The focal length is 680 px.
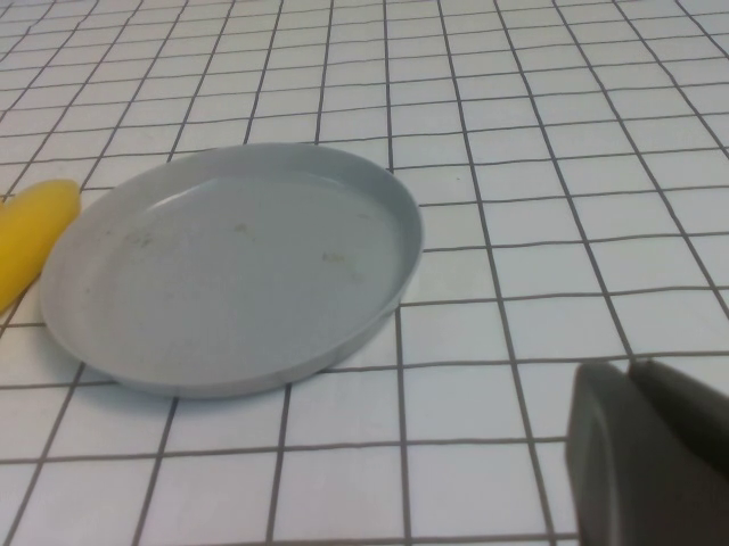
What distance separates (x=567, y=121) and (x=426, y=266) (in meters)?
0.16

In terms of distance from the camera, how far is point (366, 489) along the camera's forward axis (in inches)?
9.58

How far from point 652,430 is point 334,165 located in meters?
0.31

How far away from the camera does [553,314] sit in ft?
0.99

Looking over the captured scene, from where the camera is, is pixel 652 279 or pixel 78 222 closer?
pixel 652 279

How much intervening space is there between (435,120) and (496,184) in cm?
8.0

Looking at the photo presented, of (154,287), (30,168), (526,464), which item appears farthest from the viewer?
(30,168)

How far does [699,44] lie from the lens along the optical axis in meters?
0.49

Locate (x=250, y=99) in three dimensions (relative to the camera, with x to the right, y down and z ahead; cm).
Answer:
(-7.3, -12.7, 48.2)

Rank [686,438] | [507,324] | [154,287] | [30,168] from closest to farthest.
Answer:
[686,438] → [507,324] → [154,287] → [30,168]

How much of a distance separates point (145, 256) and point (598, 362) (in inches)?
8.74

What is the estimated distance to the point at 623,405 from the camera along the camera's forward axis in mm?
98

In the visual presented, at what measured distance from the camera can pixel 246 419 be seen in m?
0.27

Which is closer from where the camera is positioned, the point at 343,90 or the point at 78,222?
the point at 78,222

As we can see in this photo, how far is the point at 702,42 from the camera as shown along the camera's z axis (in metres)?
0.49

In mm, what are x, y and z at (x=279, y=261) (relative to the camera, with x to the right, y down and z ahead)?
(-37, -10, 339)

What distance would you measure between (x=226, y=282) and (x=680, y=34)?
0.39 m

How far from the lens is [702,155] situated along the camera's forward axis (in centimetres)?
38.5

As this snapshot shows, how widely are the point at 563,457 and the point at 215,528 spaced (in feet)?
0.41

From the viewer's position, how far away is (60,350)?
0.31 metres

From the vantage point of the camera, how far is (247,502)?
243 millimetres

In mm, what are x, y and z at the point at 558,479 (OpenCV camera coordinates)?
(71, 69, 240)

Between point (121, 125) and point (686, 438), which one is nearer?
point (686, 438)
